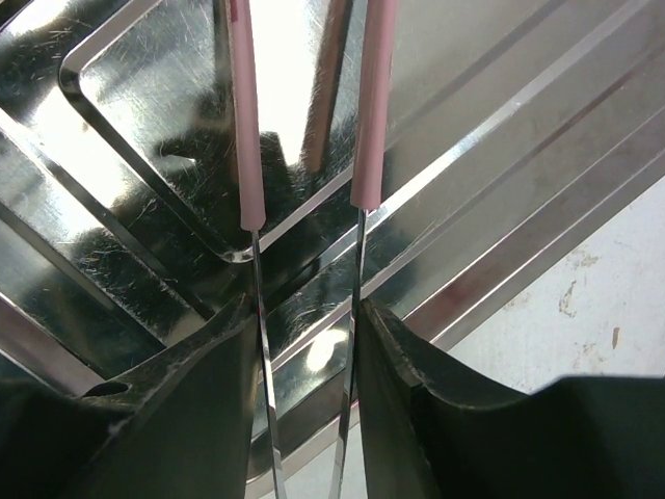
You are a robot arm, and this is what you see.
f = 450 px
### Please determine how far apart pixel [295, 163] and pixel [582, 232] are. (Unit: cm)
12.6 cm

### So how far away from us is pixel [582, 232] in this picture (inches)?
7.7 in

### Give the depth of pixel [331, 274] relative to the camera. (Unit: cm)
18.3 cm

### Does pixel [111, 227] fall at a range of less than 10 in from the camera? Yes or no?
Yes

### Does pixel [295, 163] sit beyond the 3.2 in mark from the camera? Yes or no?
Yes

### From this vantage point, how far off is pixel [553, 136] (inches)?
7.4 in

